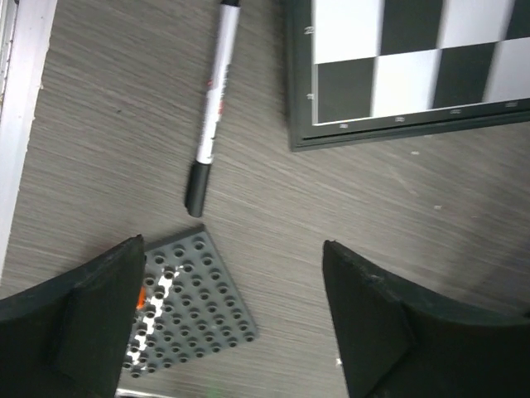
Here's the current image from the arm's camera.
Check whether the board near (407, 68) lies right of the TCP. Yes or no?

Yes.

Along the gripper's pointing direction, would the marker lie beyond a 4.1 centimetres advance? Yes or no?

Yes.

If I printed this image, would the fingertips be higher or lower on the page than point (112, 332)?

Higher.

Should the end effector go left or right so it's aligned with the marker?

Left.

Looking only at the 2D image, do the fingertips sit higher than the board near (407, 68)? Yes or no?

No.

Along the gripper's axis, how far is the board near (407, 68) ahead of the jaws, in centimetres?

10.7 centimetres.

